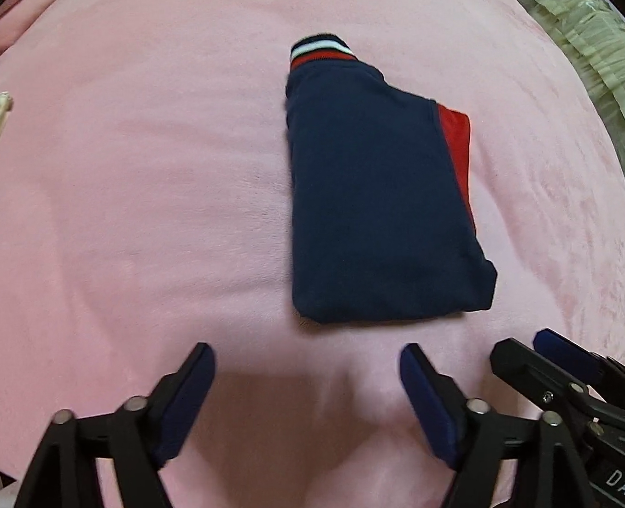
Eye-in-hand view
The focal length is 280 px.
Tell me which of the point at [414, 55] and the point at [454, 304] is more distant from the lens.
point at [414, 55]
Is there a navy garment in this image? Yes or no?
yes
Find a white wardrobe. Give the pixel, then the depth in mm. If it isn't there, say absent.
absent
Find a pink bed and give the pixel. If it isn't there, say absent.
[144, 191]
